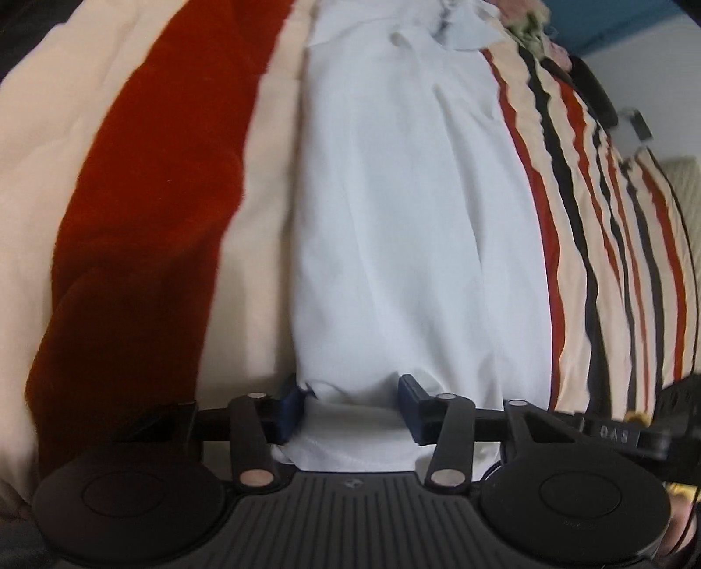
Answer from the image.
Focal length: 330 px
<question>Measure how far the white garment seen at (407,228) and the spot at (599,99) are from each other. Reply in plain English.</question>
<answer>The distance separating the white garment seen at (407,228) and the spot at (599,99) is roughly 198.5 cm.</answer>
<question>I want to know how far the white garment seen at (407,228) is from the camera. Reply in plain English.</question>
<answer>The z-distance from the camera to the white garment seen at (407,228) is 17.4 cm.</answer>
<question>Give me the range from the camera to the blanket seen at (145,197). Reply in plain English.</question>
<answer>In camera coordinates, the blanket seen at (145,197) has a depth of 12.2 cm.</answer>
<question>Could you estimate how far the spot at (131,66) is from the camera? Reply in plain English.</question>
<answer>The depth at the spot at (131,66) is 11.2 cm.</answer>
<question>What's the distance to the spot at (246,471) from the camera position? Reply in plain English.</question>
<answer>From the lens, the spot at (246,471) is about 6.1 cm away.</answer>
